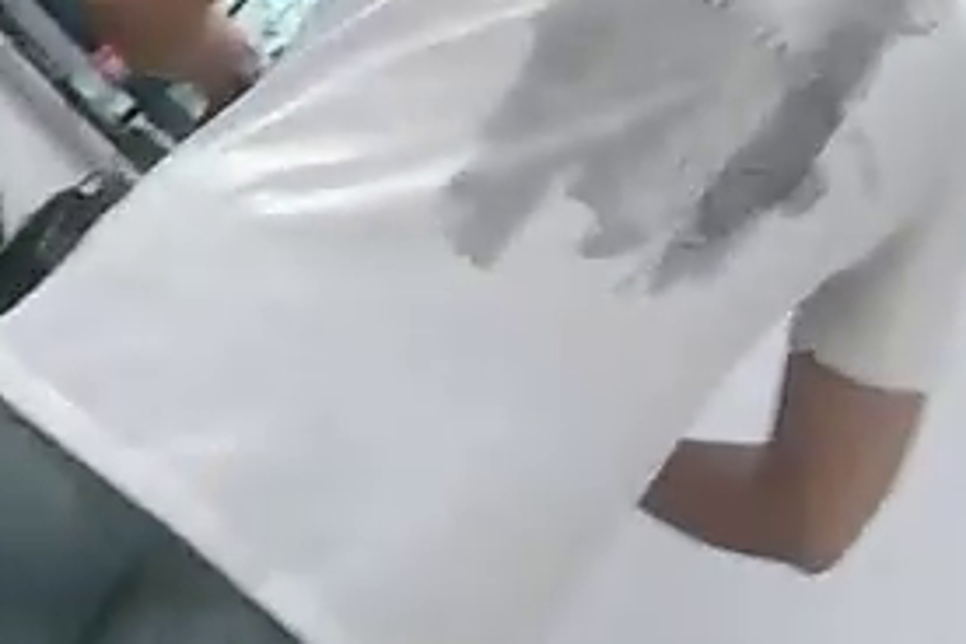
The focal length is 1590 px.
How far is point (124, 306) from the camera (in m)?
0.91
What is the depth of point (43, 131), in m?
1.81
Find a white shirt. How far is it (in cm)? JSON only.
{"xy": [645, 89], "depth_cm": 89.4}
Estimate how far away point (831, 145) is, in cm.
91.5
